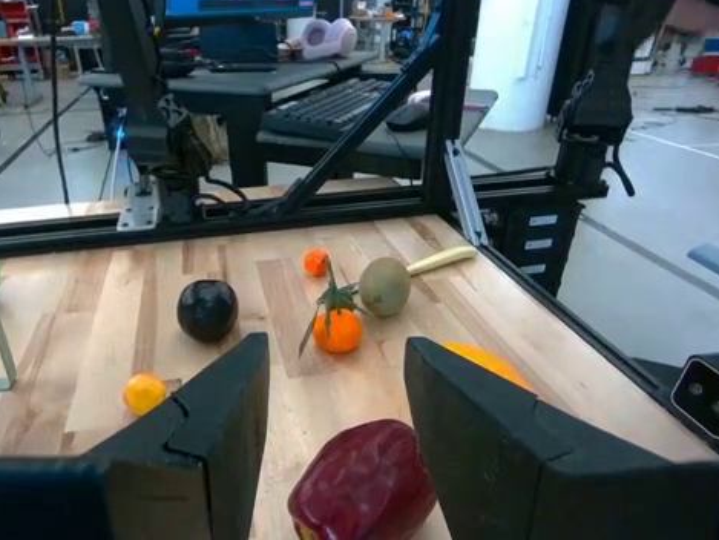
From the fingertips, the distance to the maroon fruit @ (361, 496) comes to 0.179 m.
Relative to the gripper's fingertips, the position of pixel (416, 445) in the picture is lower.
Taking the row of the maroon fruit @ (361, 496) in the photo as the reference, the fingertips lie above it.
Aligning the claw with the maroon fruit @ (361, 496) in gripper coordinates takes 0.025 m right and 0.144 m down.
